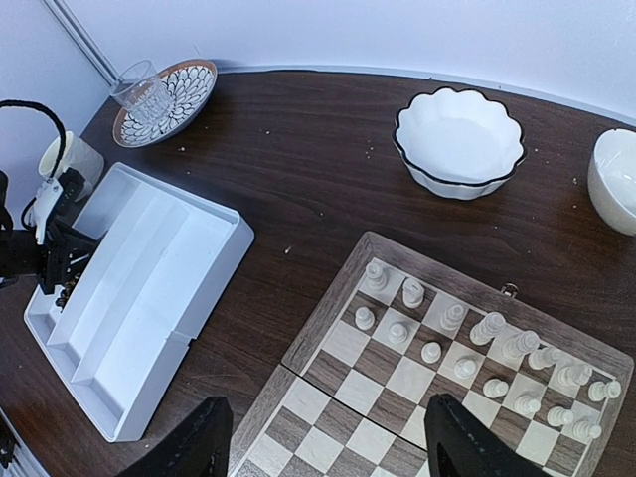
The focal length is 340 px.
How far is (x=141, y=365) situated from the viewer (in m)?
0.318

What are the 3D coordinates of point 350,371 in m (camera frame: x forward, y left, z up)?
(0.256, -0.022, -0.109)

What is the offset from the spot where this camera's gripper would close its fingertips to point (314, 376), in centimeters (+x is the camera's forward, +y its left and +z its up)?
(16.8, 0.8, -6.0)

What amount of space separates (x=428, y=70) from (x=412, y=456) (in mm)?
471

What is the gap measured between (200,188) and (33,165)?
49.2 centimetres

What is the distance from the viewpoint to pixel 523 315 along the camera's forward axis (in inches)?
9.53

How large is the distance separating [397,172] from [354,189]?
0.052m

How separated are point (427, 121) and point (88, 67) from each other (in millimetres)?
773

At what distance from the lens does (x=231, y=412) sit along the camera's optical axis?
3.71 inches

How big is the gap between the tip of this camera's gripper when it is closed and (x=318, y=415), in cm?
17.7

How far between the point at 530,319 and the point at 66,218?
671mm

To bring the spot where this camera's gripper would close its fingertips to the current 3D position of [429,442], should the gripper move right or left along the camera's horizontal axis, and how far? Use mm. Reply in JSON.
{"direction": "right", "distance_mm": 33}

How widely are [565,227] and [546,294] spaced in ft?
0.264

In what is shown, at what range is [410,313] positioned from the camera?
266 mm

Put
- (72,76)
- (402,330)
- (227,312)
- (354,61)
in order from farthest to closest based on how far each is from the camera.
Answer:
(72,76) > (354,61) > (227,312) > (402,330)

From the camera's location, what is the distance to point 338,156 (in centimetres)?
38.8

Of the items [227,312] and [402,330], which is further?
[227,312]

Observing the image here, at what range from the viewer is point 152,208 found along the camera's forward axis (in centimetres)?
41.7

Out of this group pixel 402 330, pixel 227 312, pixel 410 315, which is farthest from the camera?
pixel 227 312

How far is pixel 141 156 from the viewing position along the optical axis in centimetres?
48.2

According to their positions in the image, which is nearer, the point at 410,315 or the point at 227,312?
the point at 410,315

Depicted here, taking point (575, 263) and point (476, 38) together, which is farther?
point (476, 38)

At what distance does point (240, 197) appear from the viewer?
392 mm

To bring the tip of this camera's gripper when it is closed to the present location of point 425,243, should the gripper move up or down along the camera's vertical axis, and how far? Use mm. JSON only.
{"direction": "up", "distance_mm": 47}

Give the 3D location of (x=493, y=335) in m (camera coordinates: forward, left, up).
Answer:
(0.208, -0.119, -0.070)

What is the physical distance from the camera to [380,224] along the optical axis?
0.337 meters

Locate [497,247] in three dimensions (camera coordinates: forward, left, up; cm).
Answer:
(29.8, -16.9, -1.2)
